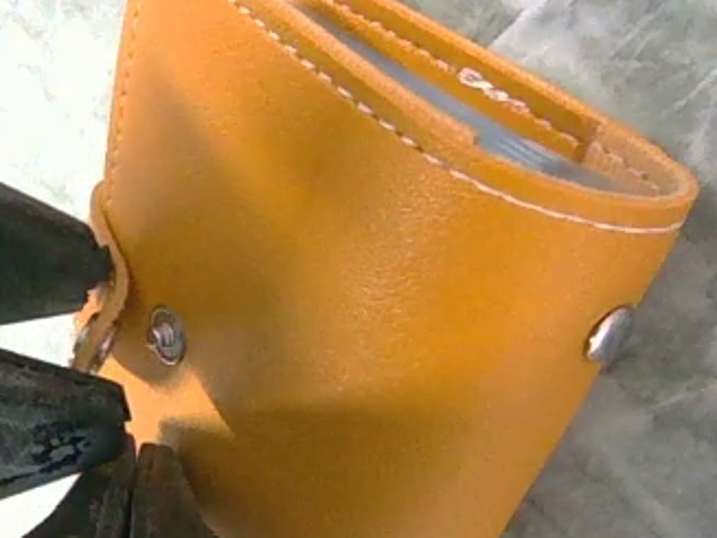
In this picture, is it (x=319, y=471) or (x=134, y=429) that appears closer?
(x=319, y=471)

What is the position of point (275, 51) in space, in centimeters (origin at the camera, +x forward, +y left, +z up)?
(10.6, 0.9, 2.4)

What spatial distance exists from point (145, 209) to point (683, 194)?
67 millimetres

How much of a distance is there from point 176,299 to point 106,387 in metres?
0.02

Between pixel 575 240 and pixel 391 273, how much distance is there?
18 millimetres

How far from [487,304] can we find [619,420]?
0.100 feet

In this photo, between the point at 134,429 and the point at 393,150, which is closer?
the point at 393,150

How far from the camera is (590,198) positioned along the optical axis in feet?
0.30

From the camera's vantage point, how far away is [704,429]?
0.11 m

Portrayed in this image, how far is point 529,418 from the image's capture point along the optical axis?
0.350ft

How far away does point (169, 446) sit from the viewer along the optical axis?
138mm

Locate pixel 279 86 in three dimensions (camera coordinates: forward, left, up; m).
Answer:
(0.106, 0.009, 0.020)

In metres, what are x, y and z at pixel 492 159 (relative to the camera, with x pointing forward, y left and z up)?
(0.093, -0.012, 0.010)

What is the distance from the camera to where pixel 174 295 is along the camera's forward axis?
13.0 cm

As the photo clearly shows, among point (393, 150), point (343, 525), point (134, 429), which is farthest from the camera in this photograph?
point (134, 429)

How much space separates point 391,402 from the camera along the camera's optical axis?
0.351ft

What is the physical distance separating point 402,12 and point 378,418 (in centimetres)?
5.1

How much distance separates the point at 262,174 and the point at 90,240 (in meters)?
0.04

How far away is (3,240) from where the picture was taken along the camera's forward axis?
125 millimetres

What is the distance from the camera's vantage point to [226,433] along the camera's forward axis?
128mm

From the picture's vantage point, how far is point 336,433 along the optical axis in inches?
4.45

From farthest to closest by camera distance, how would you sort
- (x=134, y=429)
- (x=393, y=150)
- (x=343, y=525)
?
(x=134, y=429)
(x=343, y=525)
(x=393, y=150)
